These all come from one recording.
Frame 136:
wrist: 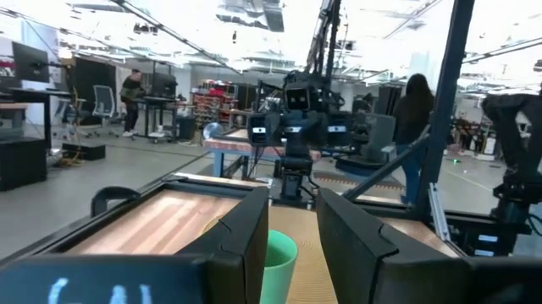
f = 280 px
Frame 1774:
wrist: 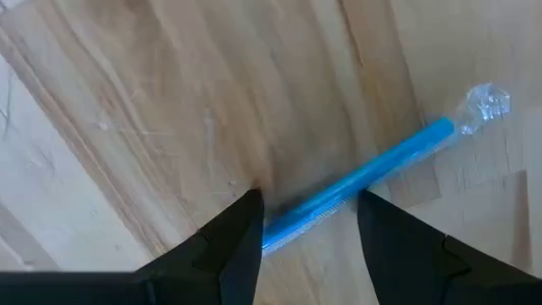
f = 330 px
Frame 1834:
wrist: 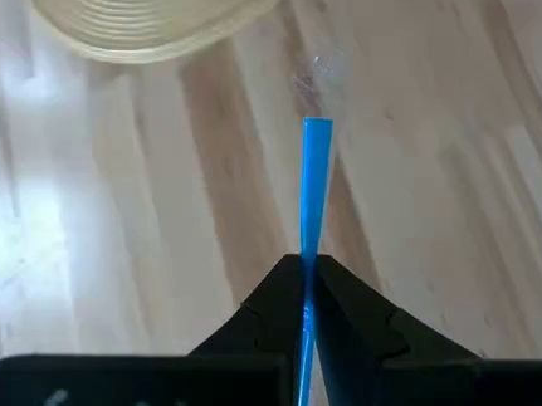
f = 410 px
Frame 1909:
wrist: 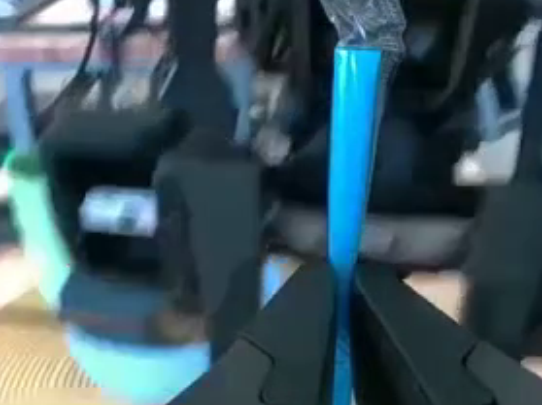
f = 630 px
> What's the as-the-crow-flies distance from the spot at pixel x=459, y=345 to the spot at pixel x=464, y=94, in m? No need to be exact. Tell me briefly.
About 0.1 meters.
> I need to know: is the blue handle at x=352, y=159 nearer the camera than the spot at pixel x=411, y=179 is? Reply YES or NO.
YES
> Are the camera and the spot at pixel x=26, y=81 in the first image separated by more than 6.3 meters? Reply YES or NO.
NO
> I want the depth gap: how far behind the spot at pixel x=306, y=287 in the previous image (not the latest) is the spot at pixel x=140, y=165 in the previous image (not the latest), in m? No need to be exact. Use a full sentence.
The spot at pixel x=140, y=165 in the previous image (not the latest) sits 0.2 meters further back.
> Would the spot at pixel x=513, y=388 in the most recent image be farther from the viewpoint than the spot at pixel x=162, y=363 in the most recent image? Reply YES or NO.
NO
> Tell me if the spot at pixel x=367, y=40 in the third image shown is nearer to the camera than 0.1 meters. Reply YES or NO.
NO
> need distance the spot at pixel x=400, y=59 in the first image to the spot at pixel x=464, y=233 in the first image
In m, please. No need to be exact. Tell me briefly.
I get 5.0 meters.
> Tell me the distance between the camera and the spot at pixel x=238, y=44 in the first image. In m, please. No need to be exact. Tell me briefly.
The depth is 5.4 meters.
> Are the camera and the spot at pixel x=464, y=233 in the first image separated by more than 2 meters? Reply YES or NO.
NO
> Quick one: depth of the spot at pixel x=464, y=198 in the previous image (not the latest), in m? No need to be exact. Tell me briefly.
Its depth is about 0.2 meters.
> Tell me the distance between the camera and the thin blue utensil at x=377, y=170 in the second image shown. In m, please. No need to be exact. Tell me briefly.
Looks like 0.1 meters.
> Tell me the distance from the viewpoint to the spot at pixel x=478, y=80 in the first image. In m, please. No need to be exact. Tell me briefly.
5.1 meters from the camera.
